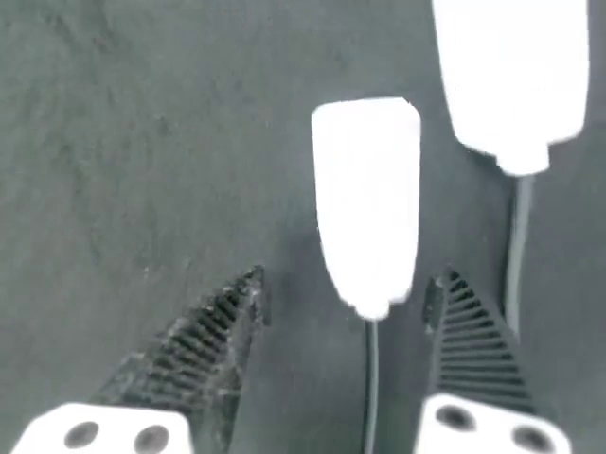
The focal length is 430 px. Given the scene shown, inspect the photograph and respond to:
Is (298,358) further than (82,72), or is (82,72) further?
(298,358)

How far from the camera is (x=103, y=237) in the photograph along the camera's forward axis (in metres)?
0.12

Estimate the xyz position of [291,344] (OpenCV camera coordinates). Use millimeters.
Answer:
(-2, 41, 141)

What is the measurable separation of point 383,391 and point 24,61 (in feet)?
0.48

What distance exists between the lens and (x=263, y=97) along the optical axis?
11.9 centimetres

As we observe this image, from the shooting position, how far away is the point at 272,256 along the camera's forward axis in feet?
0.43

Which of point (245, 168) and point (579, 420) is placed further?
point (579, 420)

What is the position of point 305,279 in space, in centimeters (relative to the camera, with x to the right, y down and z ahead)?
(0.2, 1.9, 13.5)

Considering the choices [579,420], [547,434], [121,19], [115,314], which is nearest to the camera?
[547,434]

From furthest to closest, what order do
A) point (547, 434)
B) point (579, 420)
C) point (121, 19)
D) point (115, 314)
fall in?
point (579, 420), point (115, 314), point (121, 19), point (547, 434)

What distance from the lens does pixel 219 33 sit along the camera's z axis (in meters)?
0.11

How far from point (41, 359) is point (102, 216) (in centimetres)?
5.1

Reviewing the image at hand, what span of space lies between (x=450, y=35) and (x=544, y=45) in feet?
0.08

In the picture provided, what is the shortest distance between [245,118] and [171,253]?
4.5 cm

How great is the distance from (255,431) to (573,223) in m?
0.13

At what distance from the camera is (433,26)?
119 mm

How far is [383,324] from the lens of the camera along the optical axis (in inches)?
5.64

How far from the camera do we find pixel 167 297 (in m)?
0.13

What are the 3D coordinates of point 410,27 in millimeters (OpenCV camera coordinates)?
(31, -53, 119)

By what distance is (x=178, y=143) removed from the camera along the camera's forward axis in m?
0.12

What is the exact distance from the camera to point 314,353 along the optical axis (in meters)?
0.14

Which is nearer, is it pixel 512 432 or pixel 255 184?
pixel 512 432

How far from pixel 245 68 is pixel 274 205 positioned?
3.9cm
